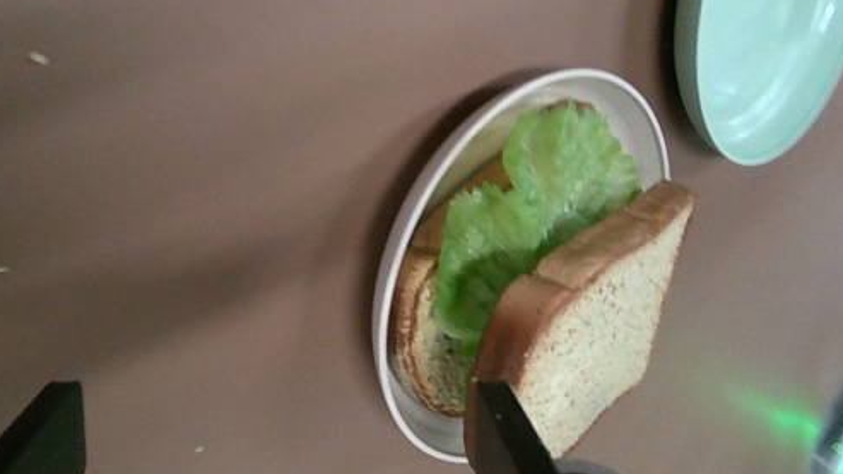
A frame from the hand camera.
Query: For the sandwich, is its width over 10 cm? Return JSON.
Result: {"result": true}
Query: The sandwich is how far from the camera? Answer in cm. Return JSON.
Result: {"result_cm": 27.0}
